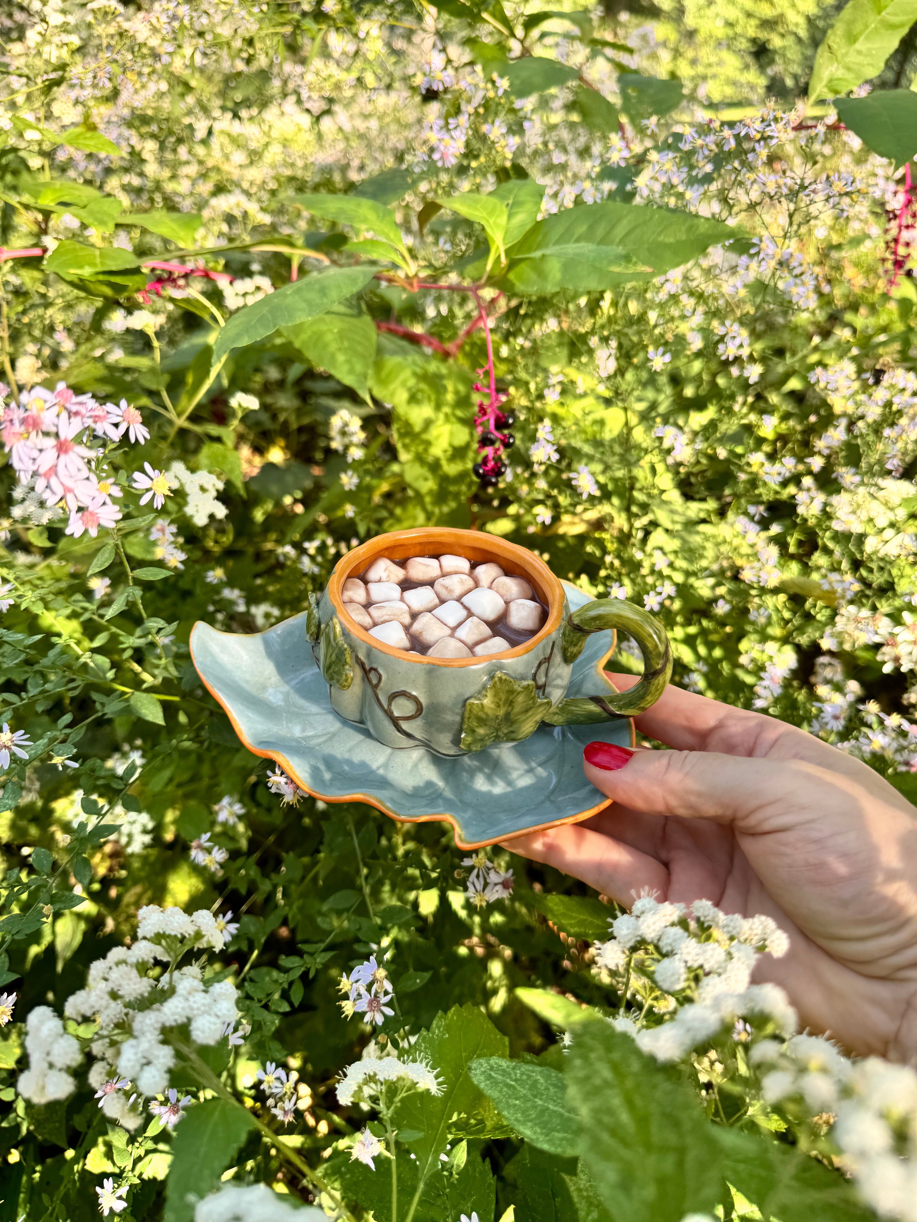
Input: Given 20 cm, is the ceramic mug nearer the camera than that? (yes/no)
Output: no
Input: Tell me the distance between the spot at pixel [425, 471] and the ceramic tea set at [440, 686]. (Unit: cm)
Output: approximately 16.0 cm
Input: Please report the distance between the lens and the ceramic tea set. (Unit: cm)
Output: approximately 27.6 cm
Input: Estimate how far from the lens the pale blue glazed saucer at [393, 776] is. (Unit: cm)
Output: approximately 29.7 cm
Input: The spot at pixel [322, 336] and the spot at pixel [655, 667]: which is further from the camera?
Output: the spot at pixel [322, 336]
